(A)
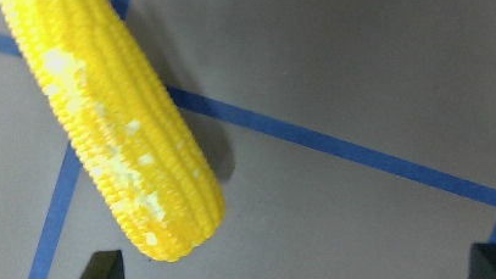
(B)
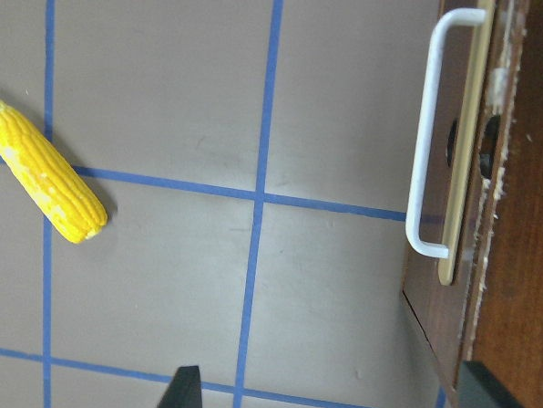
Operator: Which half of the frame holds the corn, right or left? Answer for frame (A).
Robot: left
